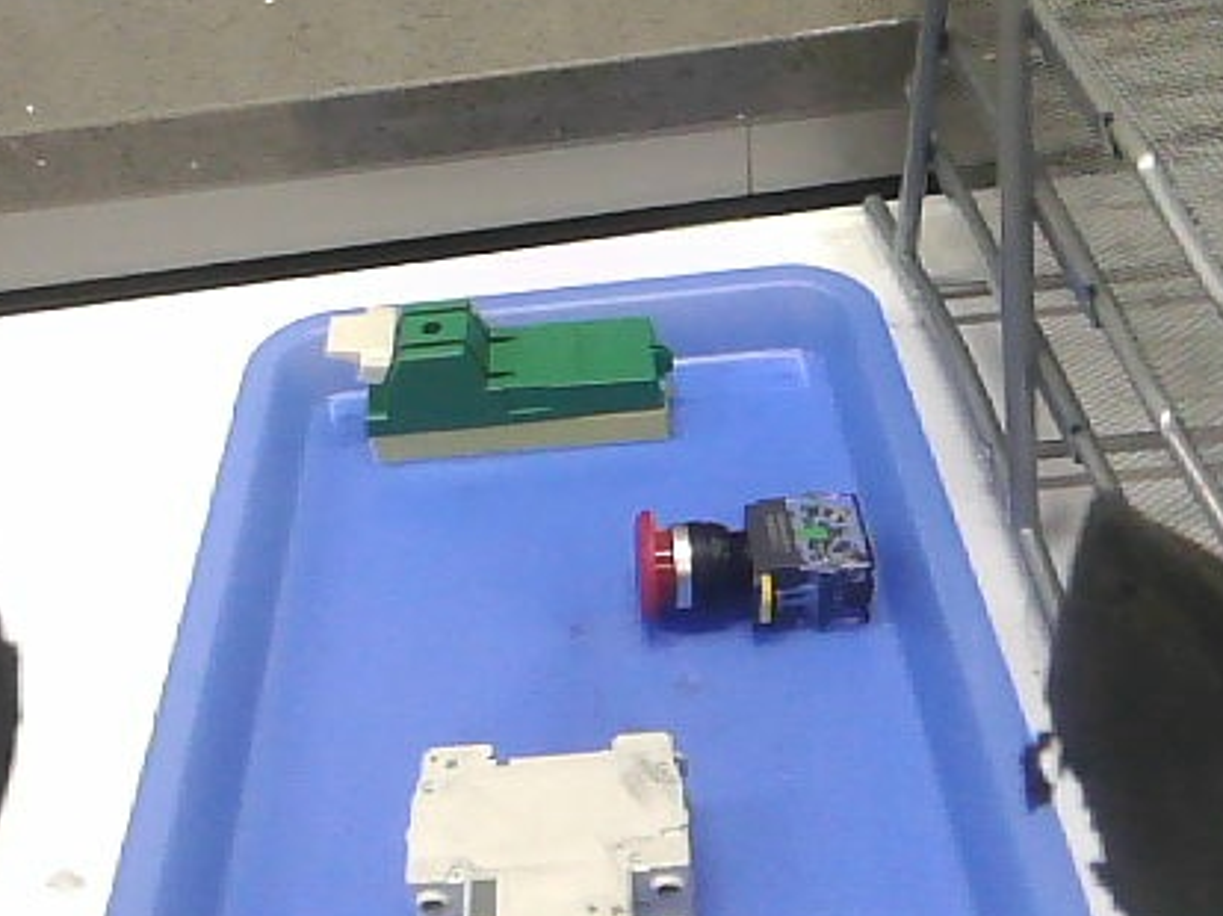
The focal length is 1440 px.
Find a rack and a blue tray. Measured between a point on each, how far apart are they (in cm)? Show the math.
Rack: pixel (1206, 16), depth ≈ 47.8 cm
Blue tray: pixel (379, 613), depth ≈ 51.0 cm
Offset in the image plane ≈ 34.2 cm
Depth offset = 51.0 - 47.8 = 3.2 cm
Total distance = √(offset in the image plane² + depth offset²) = √(34.2² + 3.2²) = 34.3 cm
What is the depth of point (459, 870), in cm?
38.6
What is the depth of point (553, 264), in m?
0.673
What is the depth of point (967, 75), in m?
0.518
